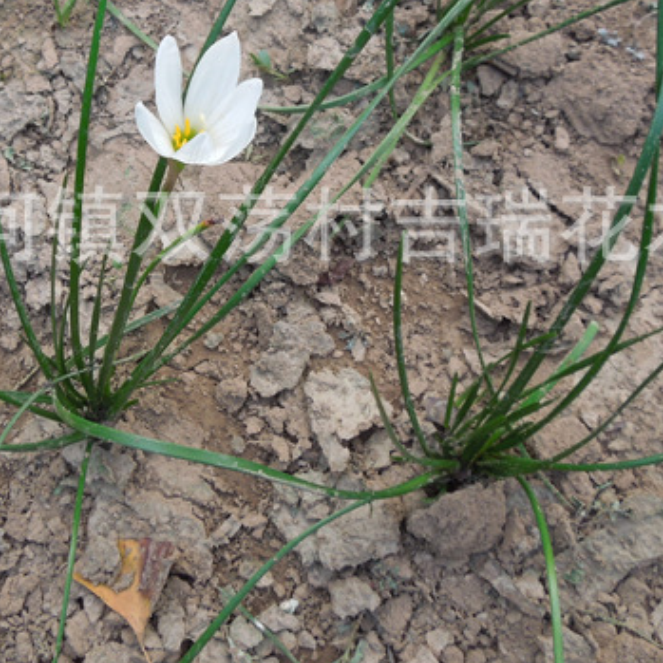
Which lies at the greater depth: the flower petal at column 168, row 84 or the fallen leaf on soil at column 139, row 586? The fallen leaf on soil.
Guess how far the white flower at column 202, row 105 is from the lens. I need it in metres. 0.302 m.
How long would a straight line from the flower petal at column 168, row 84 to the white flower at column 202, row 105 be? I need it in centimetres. 1.8 cm.
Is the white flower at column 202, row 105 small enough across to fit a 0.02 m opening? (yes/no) No.
